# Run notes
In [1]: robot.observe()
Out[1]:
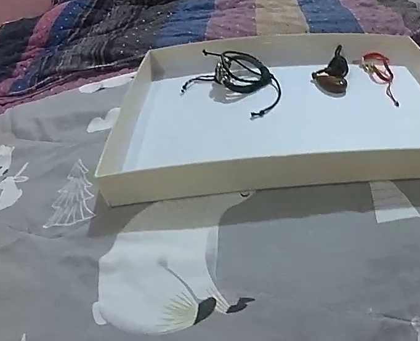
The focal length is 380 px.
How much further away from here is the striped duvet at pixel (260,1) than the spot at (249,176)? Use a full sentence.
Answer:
With the spot at (249,176) set to zero depth, the striped duvet at pixel (260,1) sits at 110.9 cm.
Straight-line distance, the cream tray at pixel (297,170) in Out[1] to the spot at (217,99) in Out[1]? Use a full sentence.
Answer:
From the cream tray at pixel (297,170) in Out[1] to the spot at (217,99) in Out[1] it is 16.1 cm.
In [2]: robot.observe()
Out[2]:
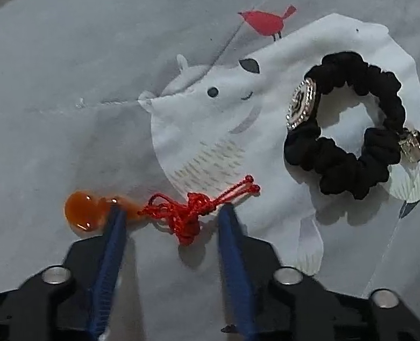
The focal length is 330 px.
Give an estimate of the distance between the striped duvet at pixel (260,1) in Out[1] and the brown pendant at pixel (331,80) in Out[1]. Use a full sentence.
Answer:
The real-world distance between the striped duvet at pixel (260,1) in Out[1] and the brown pendant at pixel (331,80) in Out[1] is approximately 115.2 cm.
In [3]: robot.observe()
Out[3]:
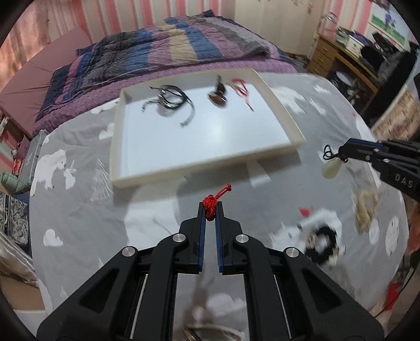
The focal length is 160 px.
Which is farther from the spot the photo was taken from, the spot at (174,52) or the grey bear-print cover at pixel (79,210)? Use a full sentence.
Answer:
From the camera's viewpoint, the farther of the spot at (174,52) and the grey bear-print cover at pixel (79,210) is the spot at (174,52).
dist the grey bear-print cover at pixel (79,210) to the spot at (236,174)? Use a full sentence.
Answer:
A string stretched from the grey bear-print cover at pixel (79,210) to the spot at (236,174) would measure 28.6 cm.
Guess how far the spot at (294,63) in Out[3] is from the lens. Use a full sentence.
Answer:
Along the camera's viewing axis, the spot at (294,63) in Out[3] is 95.7 cm out.
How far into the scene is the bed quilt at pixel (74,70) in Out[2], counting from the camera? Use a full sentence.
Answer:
In camera coordinates, the bed quilt at pixel (74,70) in Out[2] has a depth of 14.3 cm.
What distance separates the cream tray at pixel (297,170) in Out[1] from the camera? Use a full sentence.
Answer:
The distance from the camera to the cream tray at pixel (297,170) in Out[1] is 27.7 cm.
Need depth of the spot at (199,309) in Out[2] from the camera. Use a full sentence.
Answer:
Looking through the camera, the spot at (199,309) in Out[2] is about 13.2 cm away.
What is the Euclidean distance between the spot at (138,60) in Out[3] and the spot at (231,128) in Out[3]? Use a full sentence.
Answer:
The estimated distance from the spot at (231,128) in Out[3] to the spot at (138,60) in Out[3] is 103.3 cm.
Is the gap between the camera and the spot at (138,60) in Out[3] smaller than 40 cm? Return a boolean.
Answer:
False
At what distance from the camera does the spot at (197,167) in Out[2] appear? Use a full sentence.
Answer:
The depth at the spot at (197,167) in Out[2] is 14.0 cm.
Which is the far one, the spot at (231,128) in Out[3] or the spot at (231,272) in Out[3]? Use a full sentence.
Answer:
Seen from the camera, of the spot at (231,128) in Out[3] and the spot at (231,272) in Out[3] the further one is the spot at (231,128) in Out[3].
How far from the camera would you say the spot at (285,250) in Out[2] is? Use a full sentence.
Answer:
The depth of the spot at (285,250) in Out[2] is 13.9 cm.
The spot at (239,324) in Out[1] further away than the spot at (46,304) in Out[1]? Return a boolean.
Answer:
False
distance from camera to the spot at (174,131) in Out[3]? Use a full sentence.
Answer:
The distance from the camera to the spot at (174,131) in Out[3] is 28.9 cm.
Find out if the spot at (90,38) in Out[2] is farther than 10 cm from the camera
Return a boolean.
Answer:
True
